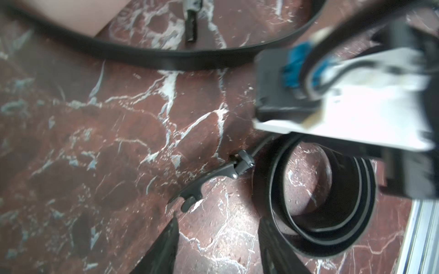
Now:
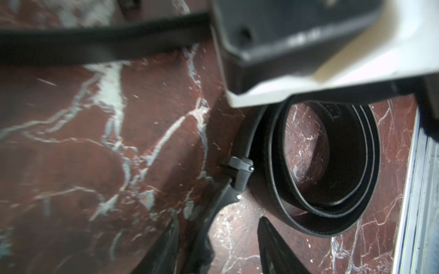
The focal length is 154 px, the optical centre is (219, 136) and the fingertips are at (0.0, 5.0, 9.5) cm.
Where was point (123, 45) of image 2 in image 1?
[182, 62]
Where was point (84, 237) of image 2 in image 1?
[134, 172]
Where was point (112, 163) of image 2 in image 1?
[160, 131]
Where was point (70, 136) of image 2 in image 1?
[141, 108]
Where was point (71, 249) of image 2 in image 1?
[125, 178]
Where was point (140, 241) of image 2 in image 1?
[166, 187]
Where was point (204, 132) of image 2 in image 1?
[222, 126]
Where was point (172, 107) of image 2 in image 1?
[204, 104]
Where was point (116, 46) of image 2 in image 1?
[178, 62]
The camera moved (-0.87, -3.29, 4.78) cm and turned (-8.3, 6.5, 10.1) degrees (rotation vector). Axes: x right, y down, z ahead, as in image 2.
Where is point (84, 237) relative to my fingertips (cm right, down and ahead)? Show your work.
In image 1: (134, 172)
Lens distortion: small
With the camera's turn undone = (134, 172) rotated by (8.3, -6.5, -10.1) degrees = (119, 167)
Shift in y = 167 − 237 = -70 px
Pixels from centre = 167 − 136 = 31 px
Depth = (focal length × move down − pixels from centre × move ahead) / shift = (154 × (-3.29) − 31 × 4.78) / (-70) = (-506.66 − 148.18) / (-70) = -654.84 / (-70) = 9.4 cm
Right of the camera ≈ -8.2 cm
Down from the camera ≈ 5.8 cm
From the fingertips = (right, down, depth) − fingertips = (-8.2, 5.8, 9.4) − (0.0, 5.0, 9.5) = (-8.2, 0.8, -0.1) cm
Is that point where the fingertips would close? no
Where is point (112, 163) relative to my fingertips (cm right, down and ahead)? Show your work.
In image 1: (160, 131)
Lens distortion: small
With the camera's turn undone = (160, 131) rotated by (8.3, -6.5, -10.1) degrees = (136, 120)
Shift in y = 120 − 163 = -43 px
Pixels from centre = 120 − 136 = -16 px
Depth = (focal length × move down − pixels from centre × move ahead) / shift = (154 × (-3.29) − (-16) × 4.78) / (-43) = (-506.66 − (-76.48)) / (-43) = -430.18 / (-43) = 10.0 cm
Right of the camera = (x − centre x) × depth / focal length = (112 − 219) × 10.0 / 154 = -6.9 cm
Down from the camera = (y − centre y) × depth / focal length = (163 − 136) × 10.0 / 154 = 1.8 cm
From the fingertips = (right, down, depth) − fingertips = (-6.9, 1.8, 10.0) − (0.0, 5.0, 9.5) = (-6.9, -3.2, 0.5) cm
Is that point where the fingertips would close? no
